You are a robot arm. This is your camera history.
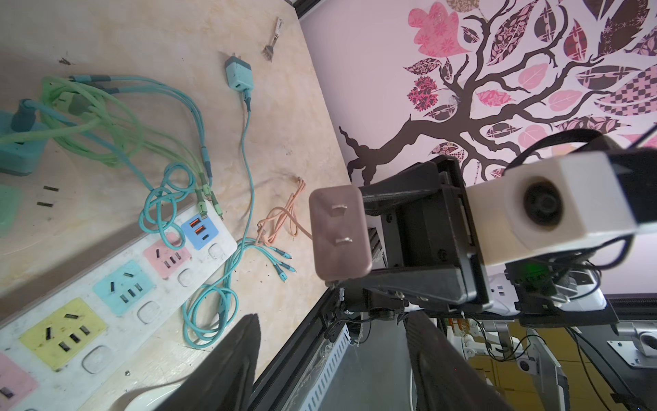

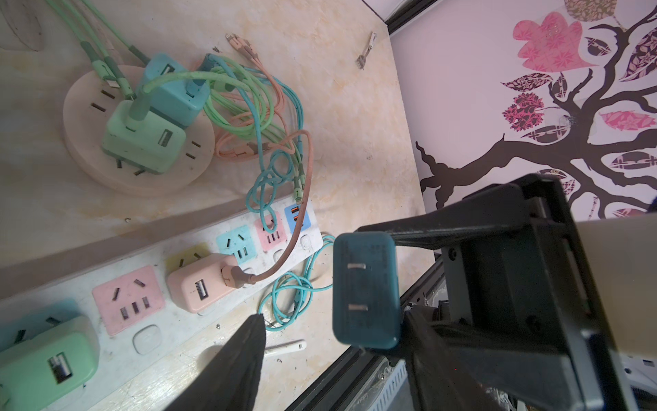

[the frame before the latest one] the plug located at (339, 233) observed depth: 11 centimeters
